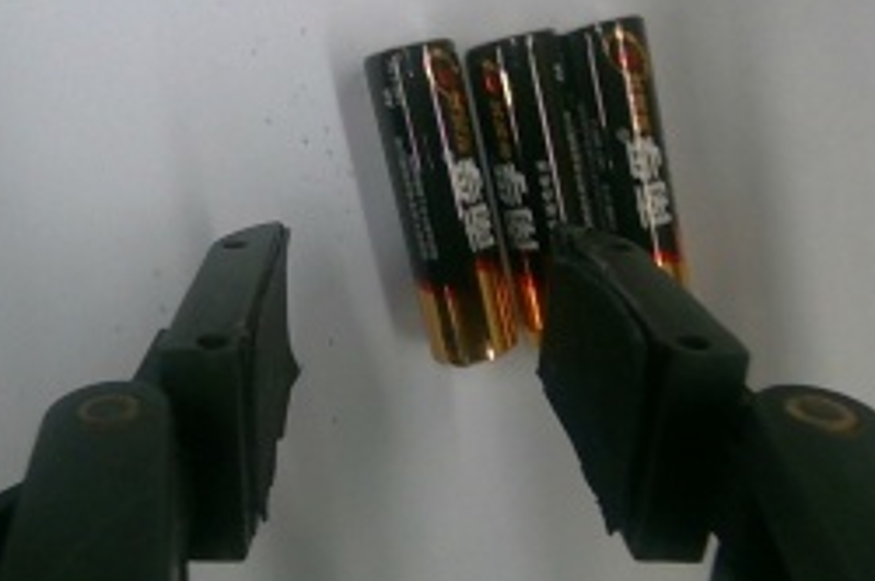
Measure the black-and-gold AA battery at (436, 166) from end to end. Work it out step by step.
Real span ≈ 5.0 cm
Opposite edges: (408, 46), (481, 359)
Apparent span = sqrt((481 - 408)^2 + (359 - 46)^2) = 321 px
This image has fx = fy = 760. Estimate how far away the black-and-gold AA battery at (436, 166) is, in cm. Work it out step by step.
Depth = focal length * real span / apparent span = 760 * 5.0 / 321 = 11.8 cm
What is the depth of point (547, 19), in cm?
12.5
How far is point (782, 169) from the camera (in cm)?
13.4
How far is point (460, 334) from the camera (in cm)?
12.1
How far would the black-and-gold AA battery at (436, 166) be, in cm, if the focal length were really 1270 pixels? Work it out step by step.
Depth = focal length * real span / apparent span = 1270 * 5.0 / 321 = 19.8 cm
